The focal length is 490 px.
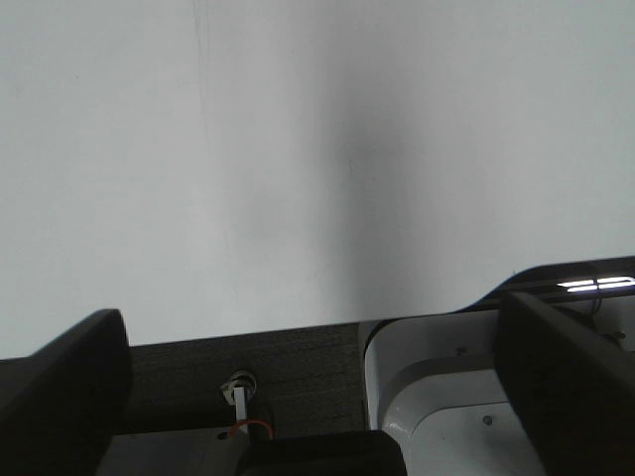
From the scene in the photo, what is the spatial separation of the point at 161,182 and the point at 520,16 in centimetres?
23.6

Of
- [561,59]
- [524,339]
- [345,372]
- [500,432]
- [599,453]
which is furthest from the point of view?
[345,372]

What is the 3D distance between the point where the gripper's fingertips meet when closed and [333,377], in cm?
125.4

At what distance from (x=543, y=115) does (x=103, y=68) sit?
265 millimetres

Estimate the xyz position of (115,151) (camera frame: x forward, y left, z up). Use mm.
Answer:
(300, 122, 40)

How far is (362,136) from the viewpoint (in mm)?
297

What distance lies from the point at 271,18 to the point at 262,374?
1156 millimetres

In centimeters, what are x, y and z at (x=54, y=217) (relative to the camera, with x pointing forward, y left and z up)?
(30.4, 16.1, -0.1)

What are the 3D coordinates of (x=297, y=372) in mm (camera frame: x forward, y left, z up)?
(1307, 49, -416)

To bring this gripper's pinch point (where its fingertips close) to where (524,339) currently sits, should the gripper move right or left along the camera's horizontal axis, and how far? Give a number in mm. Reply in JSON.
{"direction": "right", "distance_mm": 45}

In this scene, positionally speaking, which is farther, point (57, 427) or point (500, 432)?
point (500, 432)

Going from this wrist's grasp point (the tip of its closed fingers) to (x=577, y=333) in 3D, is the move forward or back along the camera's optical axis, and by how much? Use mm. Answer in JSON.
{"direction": "back", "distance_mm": 24}

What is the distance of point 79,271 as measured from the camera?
306mm

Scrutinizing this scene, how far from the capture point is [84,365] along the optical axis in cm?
9.9

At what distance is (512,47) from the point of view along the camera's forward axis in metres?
0.292

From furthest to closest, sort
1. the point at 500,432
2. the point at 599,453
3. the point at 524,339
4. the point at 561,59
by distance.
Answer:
the point at 500,432, the point at 561,59, the point at 524,339, the point at 599,453

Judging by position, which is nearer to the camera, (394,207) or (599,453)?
(599,453)

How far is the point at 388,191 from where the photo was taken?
11.79 inches

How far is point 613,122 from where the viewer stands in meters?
0.294

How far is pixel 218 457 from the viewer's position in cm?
114.4

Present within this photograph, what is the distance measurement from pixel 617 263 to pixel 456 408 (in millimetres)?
245

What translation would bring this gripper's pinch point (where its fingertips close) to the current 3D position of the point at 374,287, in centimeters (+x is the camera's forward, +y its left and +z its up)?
(18.3, -3.7, -1.2)

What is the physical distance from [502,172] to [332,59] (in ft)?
0.402

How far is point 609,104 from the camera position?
0.293 meters

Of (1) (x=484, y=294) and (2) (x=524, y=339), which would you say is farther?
(1) (x=484, y=294)

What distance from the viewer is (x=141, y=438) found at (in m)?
1.258

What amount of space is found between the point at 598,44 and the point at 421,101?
108 mm
